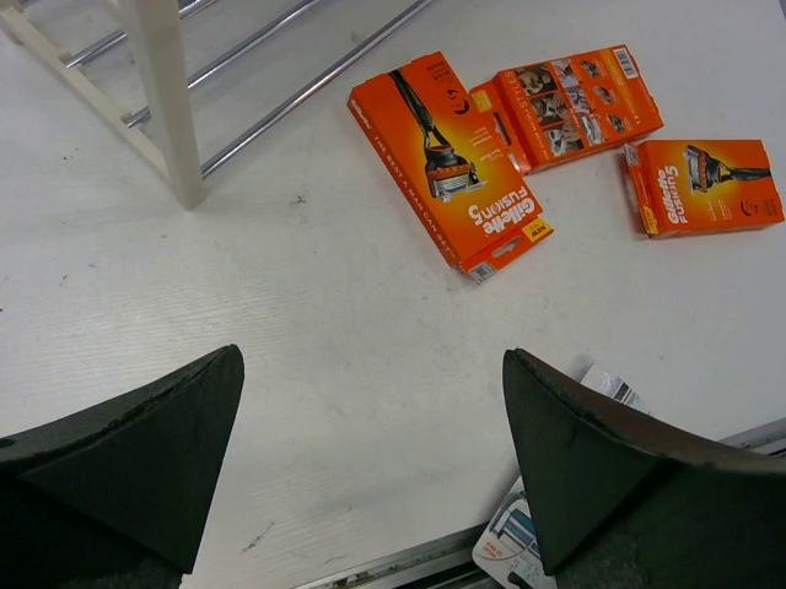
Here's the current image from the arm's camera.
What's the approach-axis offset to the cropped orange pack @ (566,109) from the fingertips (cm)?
35.9
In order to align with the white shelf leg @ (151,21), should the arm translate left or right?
left
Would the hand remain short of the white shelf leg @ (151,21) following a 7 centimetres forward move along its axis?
yes
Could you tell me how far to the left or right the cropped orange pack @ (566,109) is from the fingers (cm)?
right by 17.1
